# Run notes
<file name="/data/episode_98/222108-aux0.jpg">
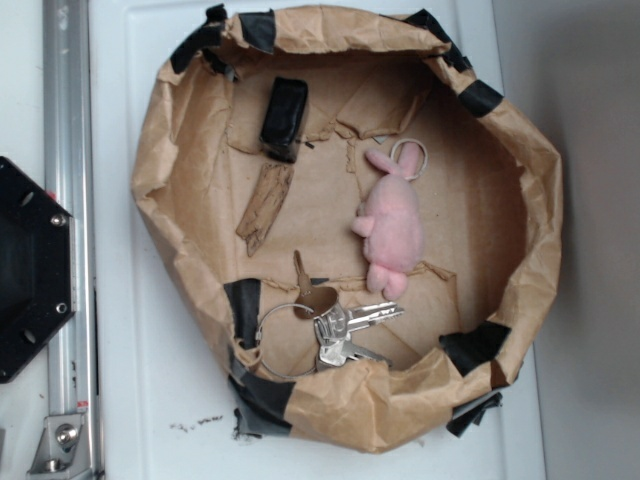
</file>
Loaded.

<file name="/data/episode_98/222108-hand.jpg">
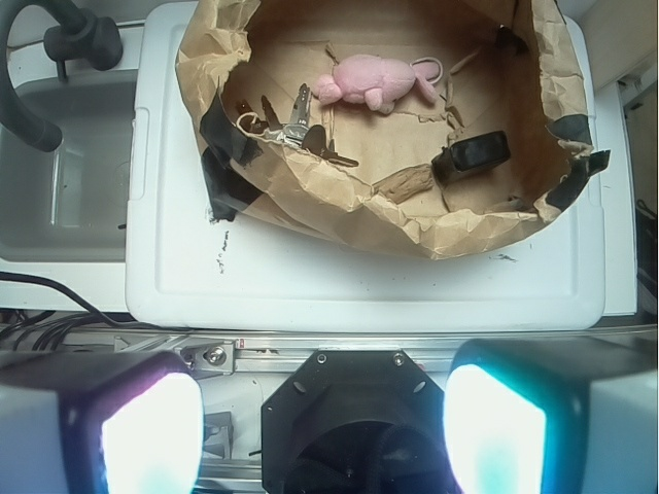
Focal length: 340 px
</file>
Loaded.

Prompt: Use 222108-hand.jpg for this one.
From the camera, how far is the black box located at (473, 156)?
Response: 9.5 inches

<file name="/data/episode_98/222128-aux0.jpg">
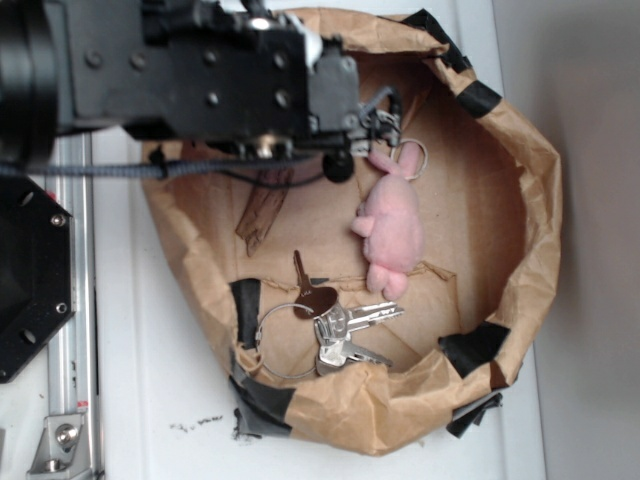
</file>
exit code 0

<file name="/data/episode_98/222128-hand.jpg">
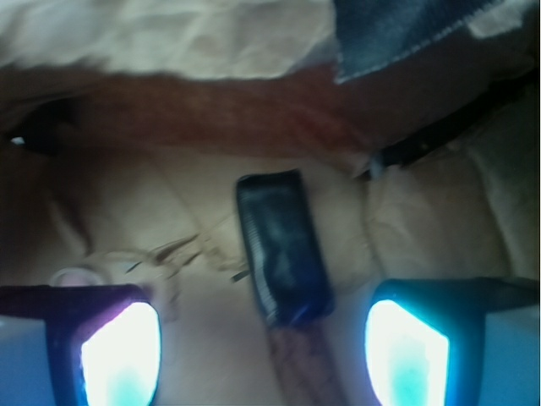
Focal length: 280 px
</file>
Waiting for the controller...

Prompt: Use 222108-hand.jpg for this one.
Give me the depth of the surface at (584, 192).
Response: 11.1 inches

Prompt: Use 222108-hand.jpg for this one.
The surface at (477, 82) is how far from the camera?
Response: 11.2 inches

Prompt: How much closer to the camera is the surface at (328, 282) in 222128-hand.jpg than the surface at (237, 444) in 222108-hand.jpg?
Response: 7.5 inches

